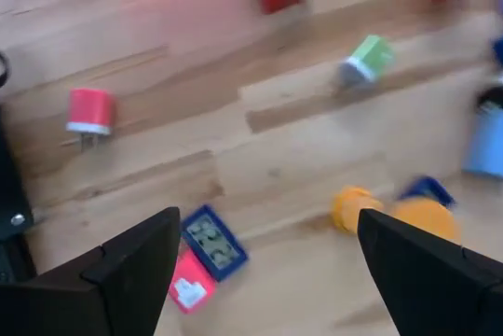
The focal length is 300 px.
lateral/vertical alignment correction for the dark blue clock @ (214, 244)
3.2cm left, then 9.5cm down

I need to line up with the pink plug @ (91, 111). How far sideways?
12.8cm left

Tell me which way, left or right, the TCP should go for the green plug @ (365, 61).
right

Lateral offset, tool tip to the orange timer @ (429, 217)?
10.7cm right

